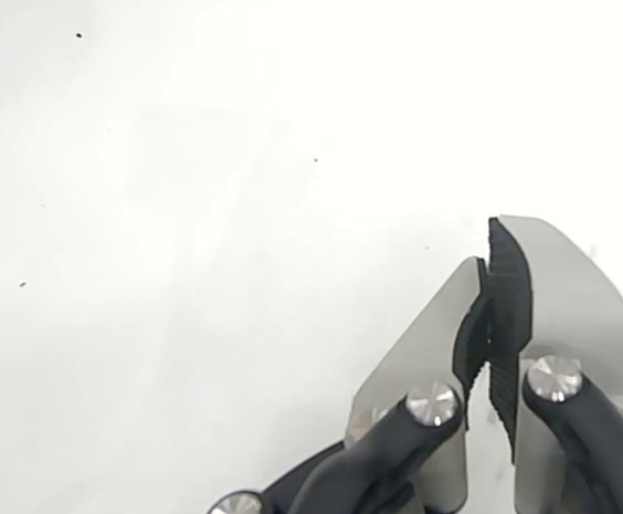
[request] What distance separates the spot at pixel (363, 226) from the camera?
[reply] 17.4 cm
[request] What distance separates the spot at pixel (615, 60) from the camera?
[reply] 16.9 cm
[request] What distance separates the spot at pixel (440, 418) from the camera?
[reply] 8.1 cm
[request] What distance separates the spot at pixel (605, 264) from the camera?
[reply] 15.0 cm
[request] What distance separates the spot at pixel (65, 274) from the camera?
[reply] 19.6 cm
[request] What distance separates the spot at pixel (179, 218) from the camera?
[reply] 19.1 cm
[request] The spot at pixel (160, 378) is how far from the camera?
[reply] 17.6 cm
